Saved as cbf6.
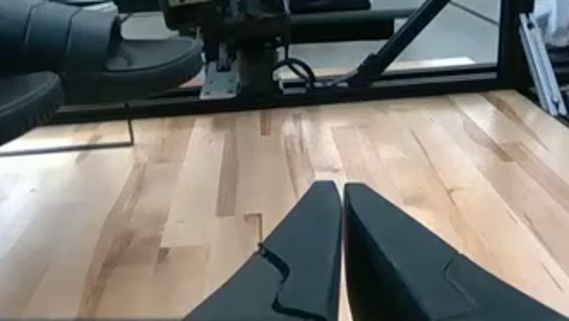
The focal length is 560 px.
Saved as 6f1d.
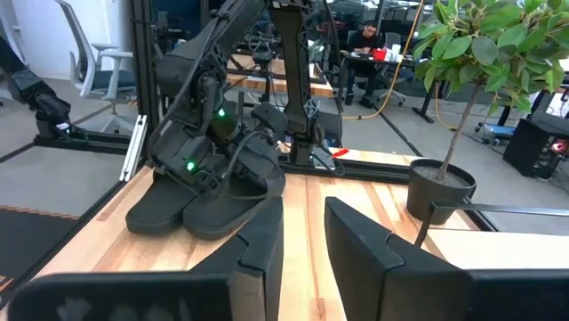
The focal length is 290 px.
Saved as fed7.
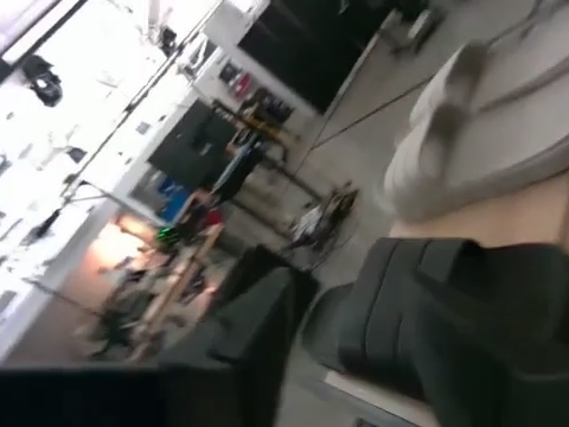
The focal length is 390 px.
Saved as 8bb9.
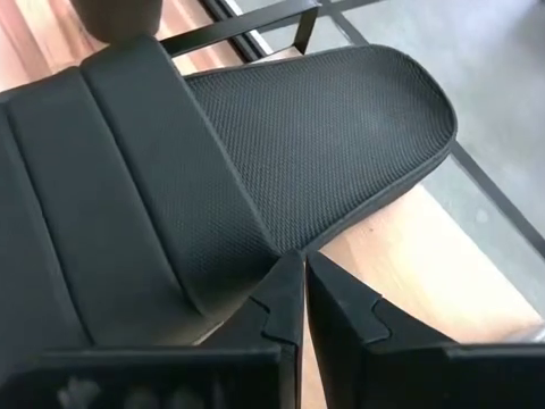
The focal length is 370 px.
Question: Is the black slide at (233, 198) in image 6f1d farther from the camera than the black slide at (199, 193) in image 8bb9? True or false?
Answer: true

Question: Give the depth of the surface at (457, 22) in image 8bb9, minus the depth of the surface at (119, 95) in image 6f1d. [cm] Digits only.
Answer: -52.2

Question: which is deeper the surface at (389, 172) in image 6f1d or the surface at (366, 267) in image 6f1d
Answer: surface at (389, 172) in image 6f1d

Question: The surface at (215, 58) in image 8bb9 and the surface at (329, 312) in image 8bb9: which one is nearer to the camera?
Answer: surface at (329, 312) in image 8bb9

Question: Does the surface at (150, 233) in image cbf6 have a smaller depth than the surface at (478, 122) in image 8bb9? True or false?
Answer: true

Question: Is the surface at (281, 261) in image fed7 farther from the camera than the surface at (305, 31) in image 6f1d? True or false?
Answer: true

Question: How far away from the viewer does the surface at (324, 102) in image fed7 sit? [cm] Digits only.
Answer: 507.3

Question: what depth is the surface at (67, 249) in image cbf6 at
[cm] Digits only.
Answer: 42.1

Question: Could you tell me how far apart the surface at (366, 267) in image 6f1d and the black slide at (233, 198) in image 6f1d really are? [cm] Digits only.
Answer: 49.8

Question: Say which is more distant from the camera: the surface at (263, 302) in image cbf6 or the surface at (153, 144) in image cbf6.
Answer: surface at (153, 144) in image cbf6

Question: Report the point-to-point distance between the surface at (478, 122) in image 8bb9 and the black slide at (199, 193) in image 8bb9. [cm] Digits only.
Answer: 184.8

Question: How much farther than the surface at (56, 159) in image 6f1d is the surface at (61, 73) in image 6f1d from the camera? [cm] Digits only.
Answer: 134.9

